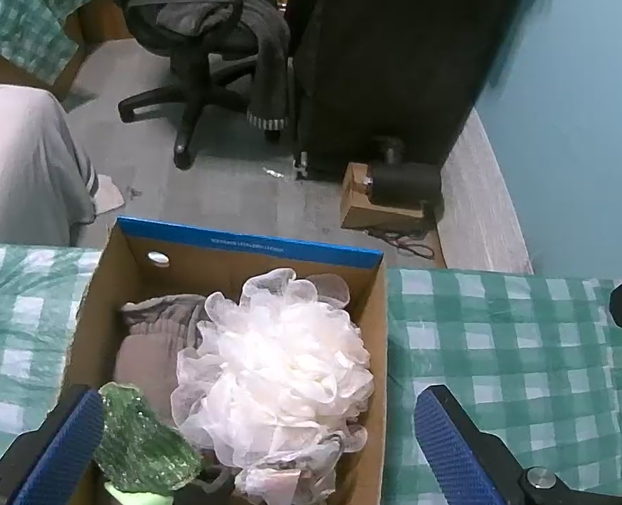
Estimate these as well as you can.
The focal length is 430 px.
Q1. From where this photo was taken, how far away is the green checked cloth at 526,358?
A. 28.6 inches
B. 6.3 inches
C. 10.4 inches
D. 17.2 inches
A1. D. 17.2 inches

Q2. What distance separates pixel 68,187 from the camera?
A. 43.0 inches
B. 61.0 inches
A2. A. 43.0 inches

Q3. For my depth test, please say which of the small cardboard box at 367,214 and the blue-edged cardboard box at 371,345 is the farther object.
A. the blue-edged cardboard box
B. the small cardboard box
A3. B. the small cardboard box

Q4. Between pixel 236,411 and the office chair at 204,30, how much farther out is the latter?
A. 50.4 inches
B. 16.1 inches
C. 28.4 inches
A4. C. 28.4 inches

